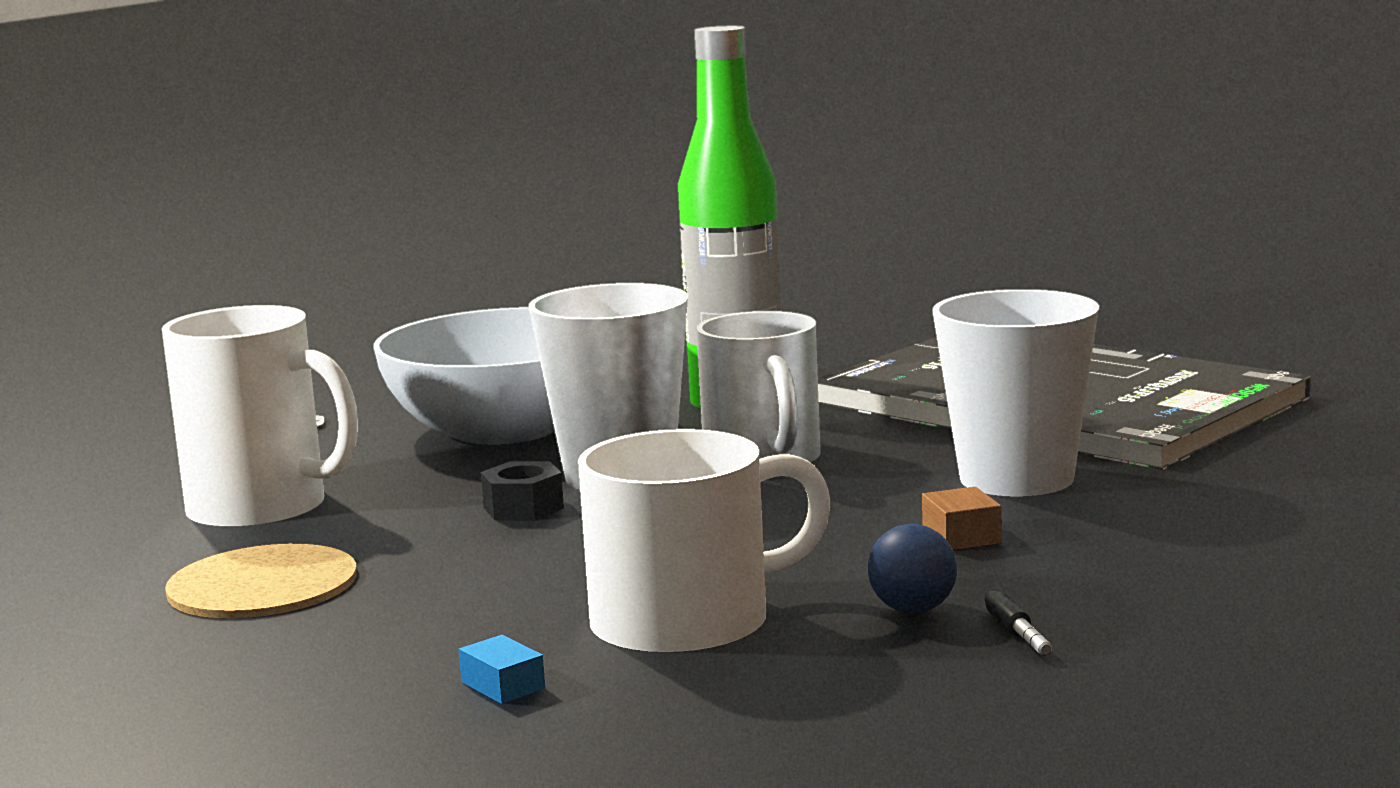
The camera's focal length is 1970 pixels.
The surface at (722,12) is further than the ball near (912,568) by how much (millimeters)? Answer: about 3401 mm
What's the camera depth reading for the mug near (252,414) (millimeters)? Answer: about 1040 mm
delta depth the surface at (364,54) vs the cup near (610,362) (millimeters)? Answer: about 2689 mm
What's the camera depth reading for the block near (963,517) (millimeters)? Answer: about 958 mm
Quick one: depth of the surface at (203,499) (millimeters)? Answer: about 1056 mm
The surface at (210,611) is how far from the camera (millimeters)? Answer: about 925 mm
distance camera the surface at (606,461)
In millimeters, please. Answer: about 899 mm
